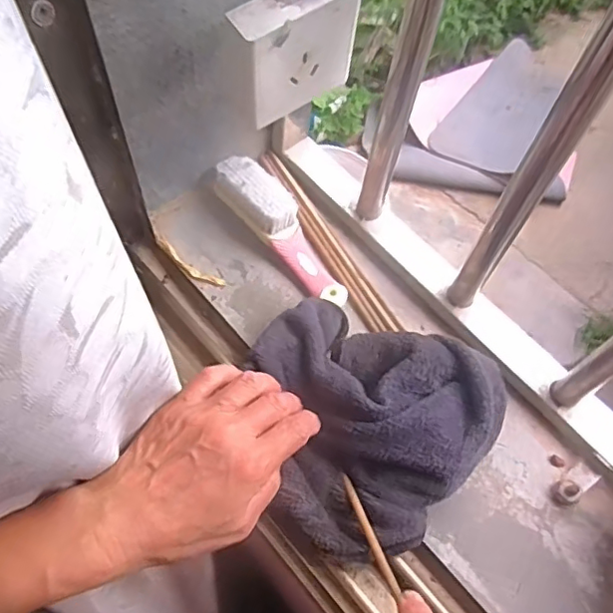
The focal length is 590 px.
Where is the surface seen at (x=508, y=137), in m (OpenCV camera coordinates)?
(0.626, -0.523, 1.890)

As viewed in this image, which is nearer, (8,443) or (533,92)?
(8,443)

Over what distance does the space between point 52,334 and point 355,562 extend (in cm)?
27.6

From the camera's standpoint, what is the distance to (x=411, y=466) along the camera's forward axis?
1.231 feet

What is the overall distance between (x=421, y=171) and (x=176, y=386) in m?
1.517

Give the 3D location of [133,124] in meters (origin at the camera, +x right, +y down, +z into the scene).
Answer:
(-0.122, -0.127, 0.413)

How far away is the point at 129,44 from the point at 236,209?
0.160 metres

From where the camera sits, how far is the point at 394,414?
376 mm

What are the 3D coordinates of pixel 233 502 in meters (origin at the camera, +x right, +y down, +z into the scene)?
(-0.040, 0.109, 0.316)

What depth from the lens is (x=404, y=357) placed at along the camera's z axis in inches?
15.99

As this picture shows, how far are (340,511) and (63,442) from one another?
8.40 inches

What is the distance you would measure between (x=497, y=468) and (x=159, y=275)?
0.297 metres

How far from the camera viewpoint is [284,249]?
0.485 m

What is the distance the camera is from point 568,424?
446 millimetres

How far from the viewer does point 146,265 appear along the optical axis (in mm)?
459

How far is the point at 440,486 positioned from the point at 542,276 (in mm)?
1343

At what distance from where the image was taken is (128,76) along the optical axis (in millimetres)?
380

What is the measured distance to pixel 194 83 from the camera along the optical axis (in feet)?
1.418

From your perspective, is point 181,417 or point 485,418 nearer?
point 181,417

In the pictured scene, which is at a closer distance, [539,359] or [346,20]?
[346,20]

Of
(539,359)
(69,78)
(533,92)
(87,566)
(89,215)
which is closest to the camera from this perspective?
(89,215)

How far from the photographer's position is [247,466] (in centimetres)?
32.1

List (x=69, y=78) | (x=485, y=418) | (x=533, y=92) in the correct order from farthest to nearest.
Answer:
1. (x=533, y=92)
2. (x=485, y=418)
3. (x=69, y=78)
